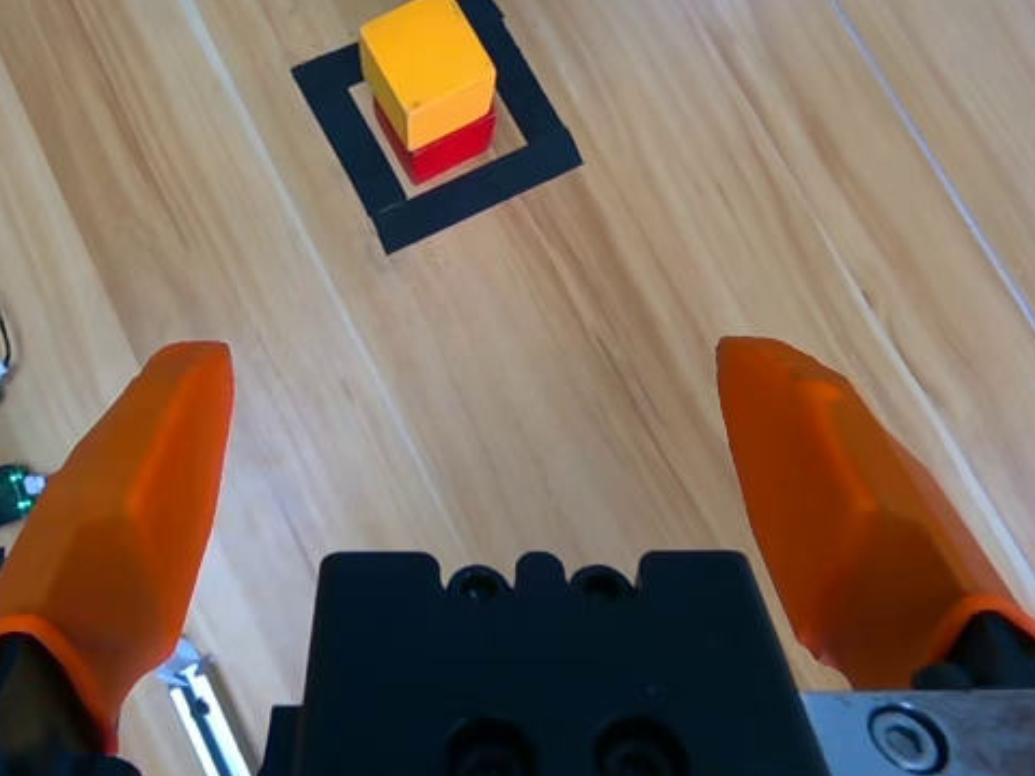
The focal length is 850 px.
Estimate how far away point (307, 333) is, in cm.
37.5
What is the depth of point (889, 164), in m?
0.404
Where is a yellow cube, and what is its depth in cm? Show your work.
Position in the image: (428, 67)
Edge pixels: (397, 8), (457, 128)
Size in the image = √((457 − 397)² + (128 − 8)²) = 134 px
Actual size ≈ 5.1 cm
Depth = focal length × actual size / size in the image = 850 × 5.1 / 134 = 32.4 cm
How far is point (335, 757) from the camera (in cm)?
6.4
